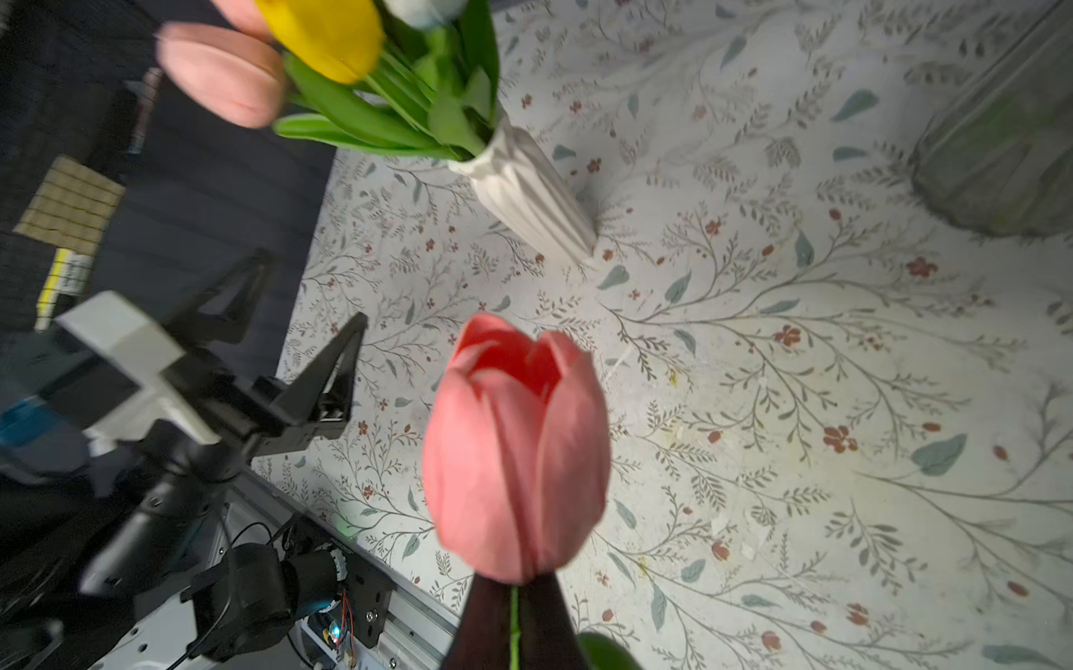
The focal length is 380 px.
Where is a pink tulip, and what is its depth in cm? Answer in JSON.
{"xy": [504, 531], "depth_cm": 6.9}
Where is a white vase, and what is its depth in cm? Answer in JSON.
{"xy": [523, 191], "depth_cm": 27.7}
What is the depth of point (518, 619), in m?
0.067
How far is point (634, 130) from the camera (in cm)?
39.6
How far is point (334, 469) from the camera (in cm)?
52.5
